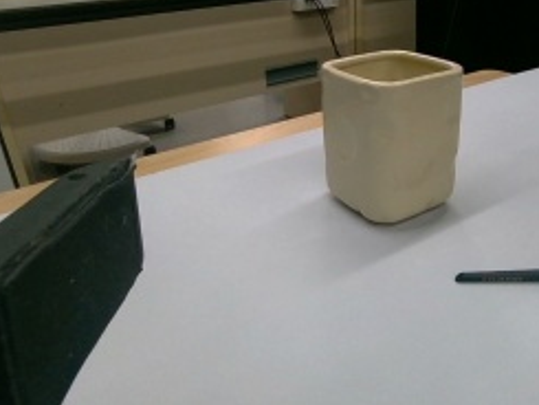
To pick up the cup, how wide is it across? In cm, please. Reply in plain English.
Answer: Roughly 9.6 cm.
